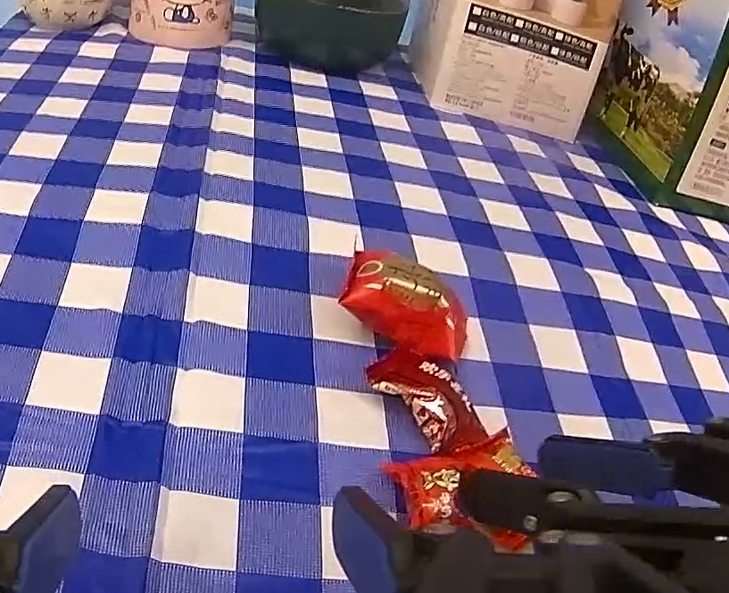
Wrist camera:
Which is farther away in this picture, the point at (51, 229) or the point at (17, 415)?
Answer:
The point at (51, 229).
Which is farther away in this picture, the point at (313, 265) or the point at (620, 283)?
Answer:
The point at (620, 283).
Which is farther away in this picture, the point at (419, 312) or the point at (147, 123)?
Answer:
The point at (147, 123).
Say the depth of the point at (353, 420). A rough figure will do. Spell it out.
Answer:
Ten inches.
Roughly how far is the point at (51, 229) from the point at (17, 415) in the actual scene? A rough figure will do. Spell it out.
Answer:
Four inches.
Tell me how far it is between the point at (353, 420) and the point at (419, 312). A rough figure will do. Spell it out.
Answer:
Two inches.
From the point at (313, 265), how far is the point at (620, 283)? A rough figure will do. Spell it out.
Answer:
Eight inches.
